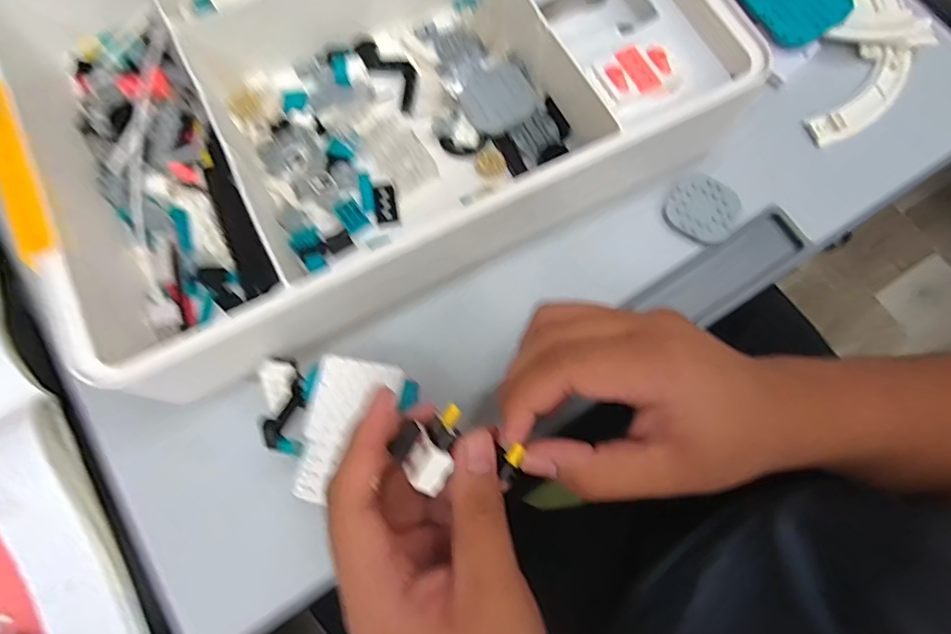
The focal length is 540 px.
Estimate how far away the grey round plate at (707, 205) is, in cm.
38.5
